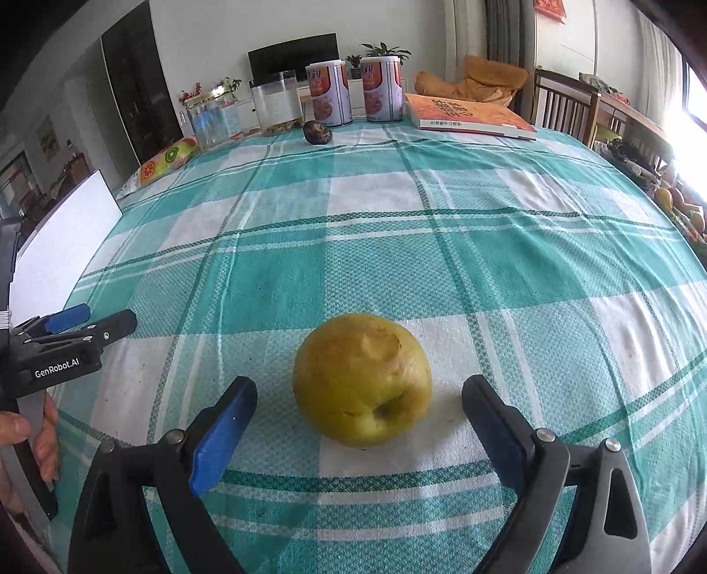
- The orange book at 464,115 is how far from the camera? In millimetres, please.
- 324 mm.
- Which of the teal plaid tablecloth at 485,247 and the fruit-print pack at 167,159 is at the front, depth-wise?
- The teal plaid tablecloth.
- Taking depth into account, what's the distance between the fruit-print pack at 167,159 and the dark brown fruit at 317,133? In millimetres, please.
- 315 mm.
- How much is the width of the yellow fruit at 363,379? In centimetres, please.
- 4.6 cm.
